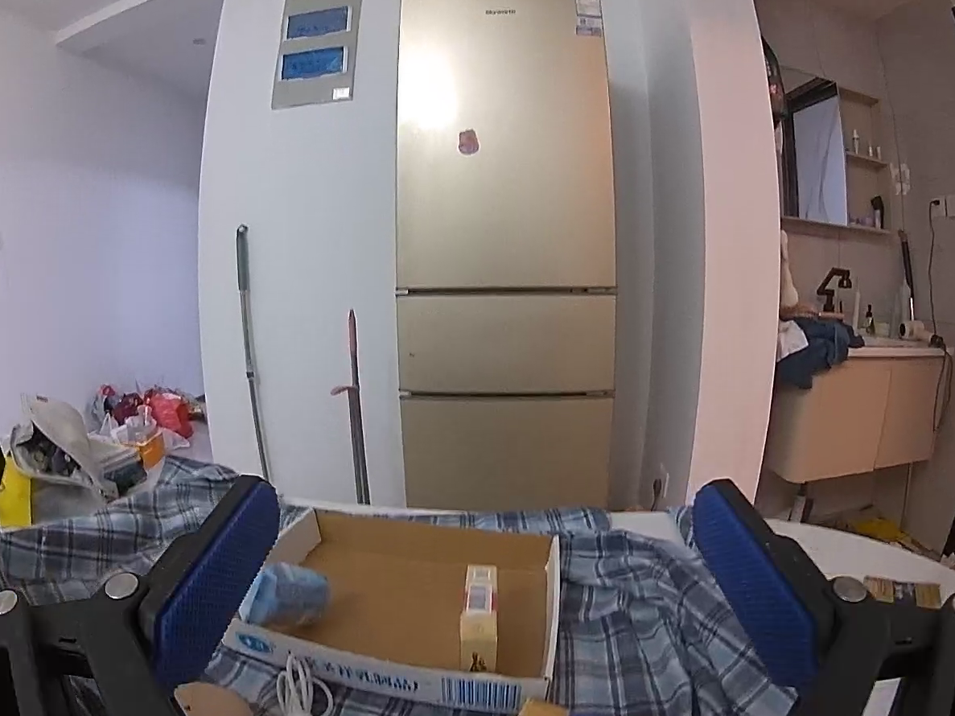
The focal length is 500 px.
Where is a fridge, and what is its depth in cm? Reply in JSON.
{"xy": [508, 270], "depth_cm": 114.3}
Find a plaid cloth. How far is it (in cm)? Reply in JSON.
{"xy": [655, 648], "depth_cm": 29.9}
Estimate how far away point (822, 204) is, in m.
1.600
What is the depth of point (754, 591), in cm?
7.5
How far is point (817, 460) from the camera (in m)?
1.232
